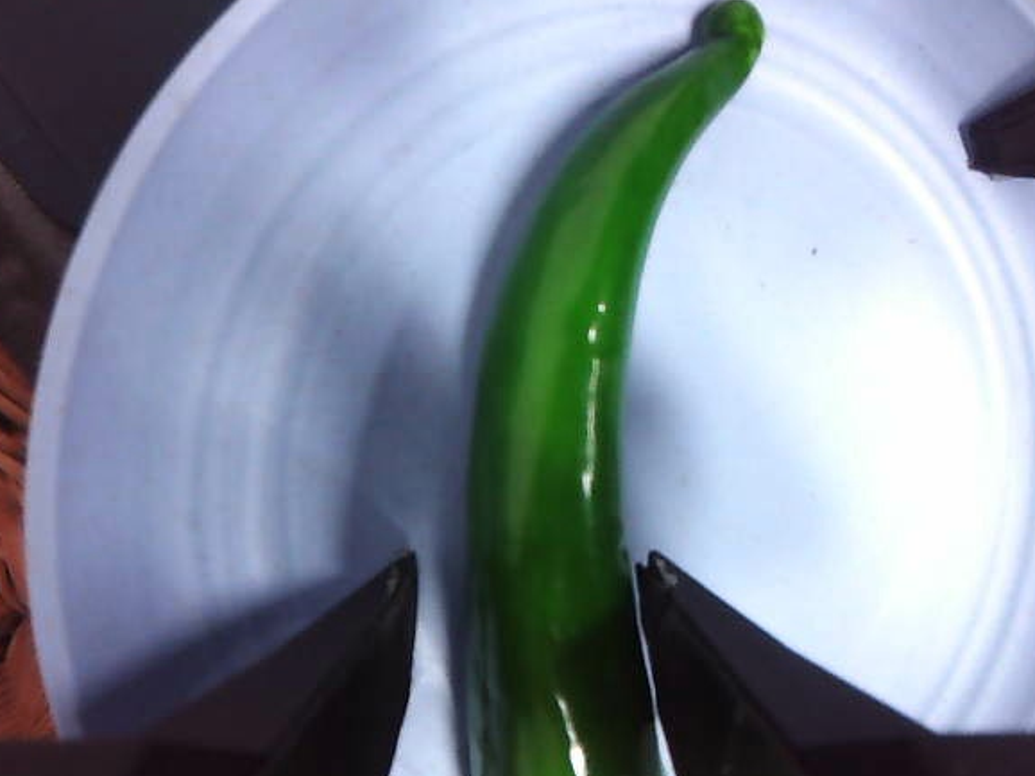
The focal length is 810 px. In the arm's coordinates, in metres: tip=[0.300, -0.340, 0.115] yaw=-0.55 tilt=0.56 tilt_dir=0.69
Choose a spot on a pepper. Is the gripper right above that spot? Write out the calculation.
Pepper: at (573, 396)
Where the gripper would land: (530, 581)
Gap right in the image ≈ 0.004 m
Gap up in the image ≈ 0.028 m
Image right, in the arm's axes = (cos(yaw), sin(yaw)) = (cos(-0.55), sin(-0.55)) = (0.853, -0.523)
Image up, in the arm's axes = (-sin(yaw), cos(yaw)) = (0.523, 0.853)
Move = gap right × image right + gap up × image up = 0.004 × (0.853, -0.523) + 0.028 × (0.523, 0.853) = (0.018, 0.022) m
New position = tip + move = (0.300, -0.340) + (0.018, 0.022) = (0.318, -0.318) m
Distance to move = √(0.018² + 0.022²) = 0.028 m
Lined up (within 0.02 m)? 0.028 ≥ 0.02, so no
